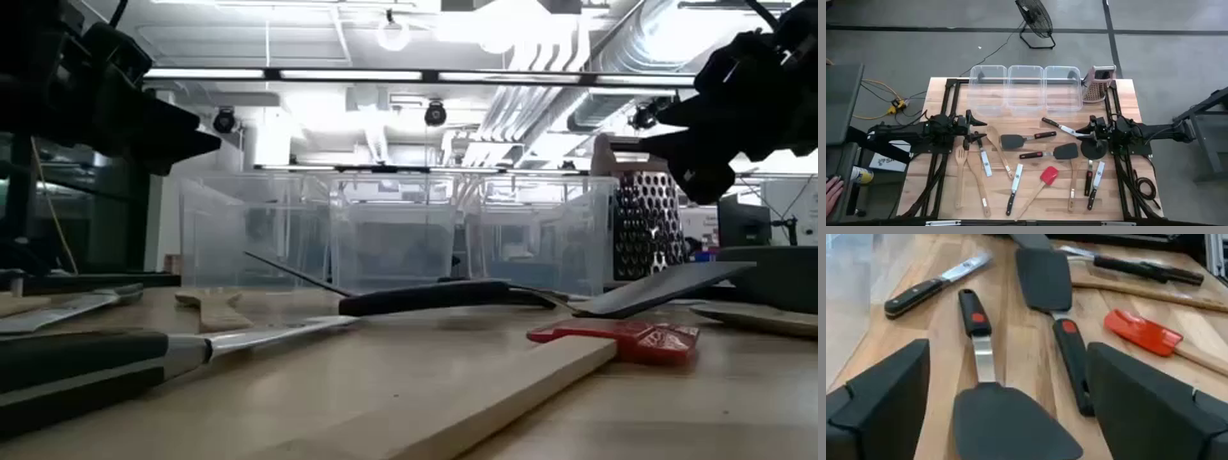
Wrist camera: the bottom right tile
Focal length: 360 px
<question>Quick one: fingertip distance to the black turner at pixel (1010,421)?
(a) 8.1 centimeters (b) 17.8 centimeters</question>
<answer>(b)</answer>
